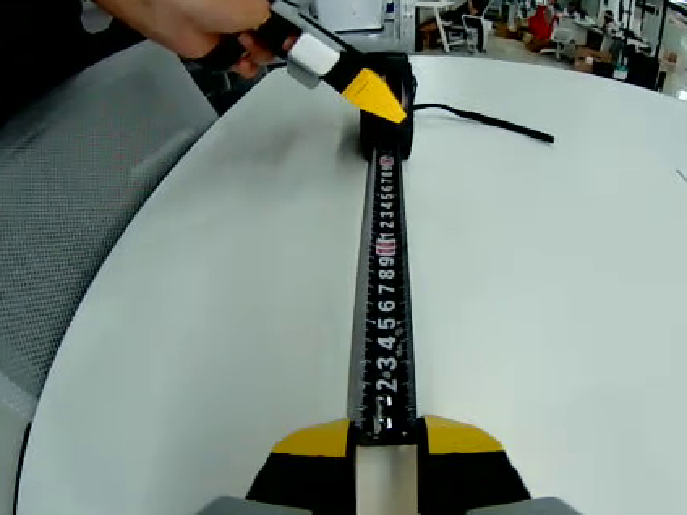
<question>Next: the point at <529, 412> or the point at <417, 298>, which is closer to the camera? Tell me briefly.</question>
<answer>The point at <529, 412>, I think.</answer>
<question>Next: the point at <412, 289> or the point at <600, 154>, which is closer to the camera? Tell me briefly.</question>
<answer>The point at <412, 289>, I think.</answer>
<question>Next: the point at <448, 363> or the point at <498, 99>, which is closer to the camera? Tell me briefly.</question>
<answer>The point at <448, 363>, I think.</answer>
<question>I want to know how far the point at <553, 55> is from the camera. [metres] Answer in a sentence.</question>
<answer>It's roughly 3.590 metres from the lens.</answer>
<question>How far would I have to move to get from the point at <448, 363> to the point at <529, 412> in a straight line in metres? Tell me briefly.</question>
<answer>Straight line: 0.045 metres.</answer>
<question>Measure the straight-line distance from the point at <412, 289> to the point at <553, 55>. [metres] Tell me briefly.</question>
<answer>About 5.341 metres apart.</answer>
<question>Estimate the distance that separates the point at <417, 298> and the point at <600, 154>. [metres] Tell me briefly.</question>
<answer>Around 0.278 metres, point to point.</answer>
